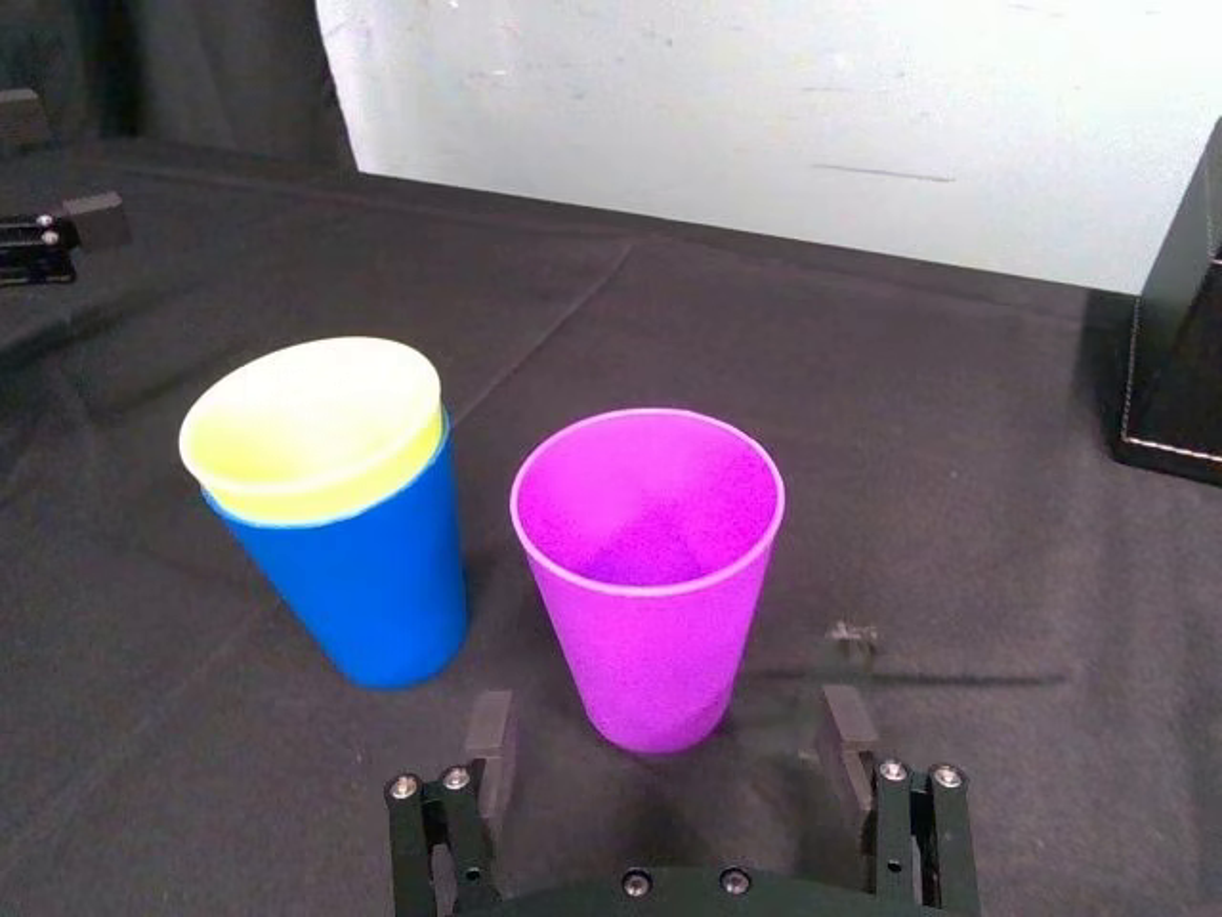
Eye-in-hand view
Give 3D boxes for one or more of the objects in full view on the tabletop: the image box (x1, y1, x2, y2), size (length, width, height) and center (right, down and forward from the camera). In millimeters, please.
blue cup: [204, 422, 468, 690], [55, 17, 79], [-62, 41, 209] mm
purple cup: [510, 409, 785, 753], [62, 61, 81], [11, 39, 204] mm

